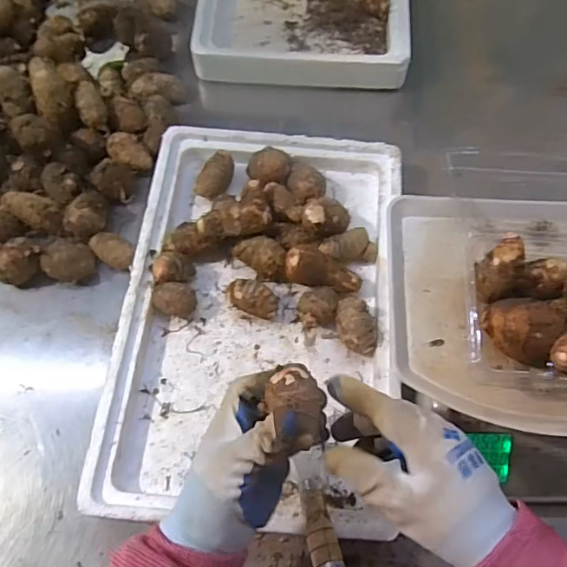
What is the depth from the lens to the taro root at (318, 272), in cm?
56.8
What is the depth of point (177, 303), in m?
0.549
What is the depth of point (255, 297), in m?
0.554
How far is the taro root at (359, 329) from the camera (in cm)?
55.9
